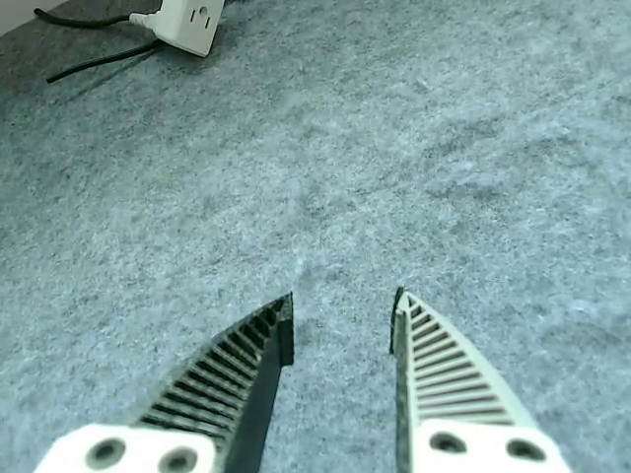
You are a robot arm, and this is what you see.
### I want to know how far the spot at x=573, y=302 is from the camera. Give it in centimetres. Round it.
16

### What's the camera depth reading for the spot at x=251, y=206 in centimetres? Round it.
22

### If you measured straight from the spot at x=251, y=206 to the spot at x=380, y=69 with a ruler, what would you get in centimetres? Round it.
10

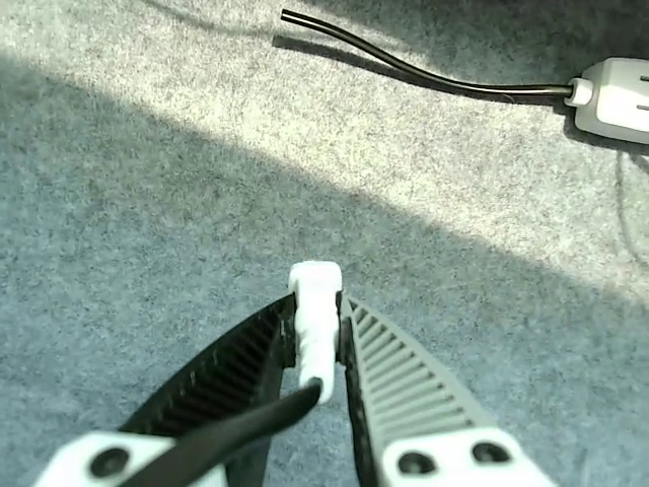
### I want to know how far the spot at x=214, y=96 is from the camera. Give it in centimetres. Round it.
19

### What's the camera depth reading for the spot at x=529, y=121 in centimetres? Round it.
20

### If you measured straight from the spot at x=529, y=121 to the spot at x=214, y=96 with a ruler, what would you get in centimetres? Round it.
14

